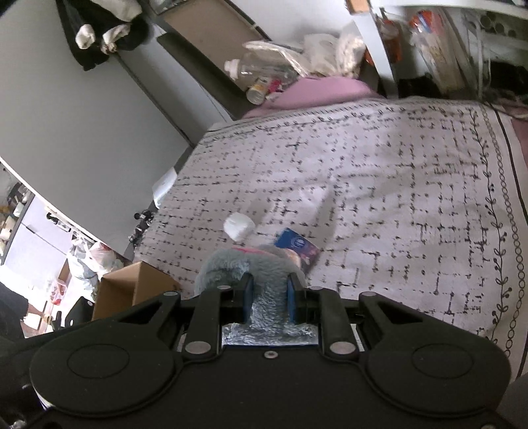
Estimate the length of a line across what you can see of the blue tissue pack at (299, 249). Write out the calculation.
Actual size: about 5.8 cm
Endpoints: (281, 232), (314, 263)
Size in the image = sqrt((314 - 281)^2 + (263 - 232)^2) = 45 px
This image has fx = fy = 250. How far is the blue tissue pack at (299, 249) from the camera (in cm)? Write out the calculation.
Distance = focal length * actual size / size in the image = 250 * 5.8 / 45 = 32.2 cm
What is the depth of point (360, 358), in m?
0.052
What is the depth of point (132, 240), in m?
1.238
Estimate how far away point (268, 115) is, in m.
0.584
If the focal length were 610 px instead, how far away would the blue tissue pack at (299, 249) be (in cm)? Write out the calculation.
Distance = focal length * actual size / size in the image = 610 * 5.8 / 45 = 78.6 cm
